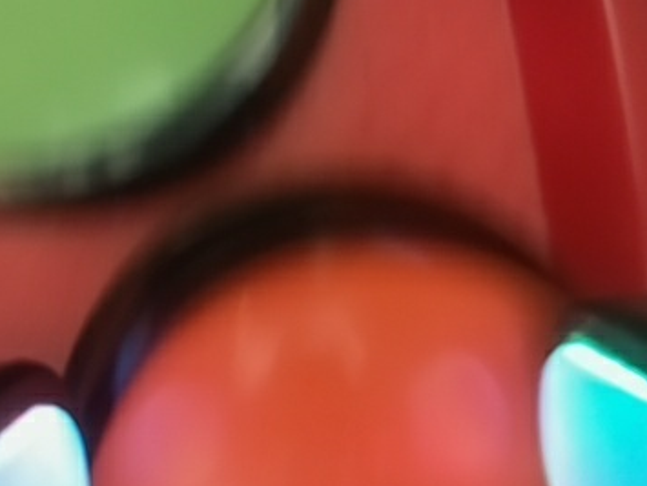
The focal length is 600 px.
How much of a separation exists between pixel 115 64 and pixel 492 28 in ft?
0.215

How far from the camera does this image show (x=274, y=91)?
0.311 feet

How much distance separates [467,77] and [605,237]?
3.4cm

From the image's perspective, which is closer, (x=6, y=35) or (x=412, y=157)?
(x=6, y=35)

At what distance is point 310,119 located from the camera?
0.097 meters

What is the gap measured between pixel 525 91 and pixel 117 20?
0.069 metres

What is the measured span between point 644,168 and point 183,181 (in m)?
0.070

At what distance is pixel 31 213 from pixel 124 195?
1.5cm

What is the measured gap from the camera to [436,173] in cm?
10.1

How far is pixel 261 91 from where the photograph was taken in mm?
94

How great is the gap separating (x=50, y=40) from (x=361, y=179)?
0.054 meters

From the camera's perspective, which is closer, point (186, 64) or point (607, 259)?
point (186, 64)

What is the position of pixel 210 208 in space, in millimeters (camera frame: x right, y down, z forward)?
(-18, -5, 96)

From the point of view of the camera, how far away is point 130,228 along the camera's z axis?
9.4cm

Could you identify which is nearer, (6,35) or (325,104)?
(6,35)

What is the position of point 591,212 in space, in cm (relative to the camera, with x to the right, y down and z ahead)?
(4.2, -0.5, 9.4)

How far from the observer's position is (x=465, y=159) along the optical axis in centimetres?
10.2

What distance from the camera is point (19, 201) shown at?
0.091 meters

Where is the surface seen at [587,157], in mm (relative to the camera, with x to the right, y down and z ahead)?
(41, -13, 92)

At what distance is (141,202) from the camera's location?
0.309ft

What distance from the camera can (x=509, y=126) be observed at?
10.2cm
